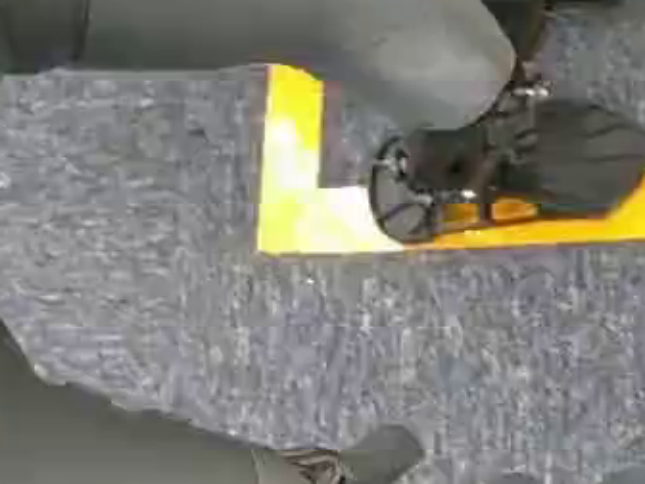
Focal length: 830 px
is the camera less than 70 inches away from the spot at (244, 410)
yes
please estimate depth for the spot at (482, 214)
about 26.8 inches
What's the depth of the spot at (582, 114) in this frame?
about 26.1 inches
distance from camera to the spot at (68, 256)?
about 36.5 inches
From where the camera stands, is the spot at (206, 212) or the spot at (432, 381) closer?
the spot at (432, 381)
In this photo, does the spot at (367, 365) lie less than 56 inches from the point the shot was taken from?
yes
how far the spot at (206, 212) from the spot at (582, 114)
about 15.0 inches
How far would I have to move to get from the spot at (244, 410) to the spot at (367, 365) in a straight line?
about 5.1 inches
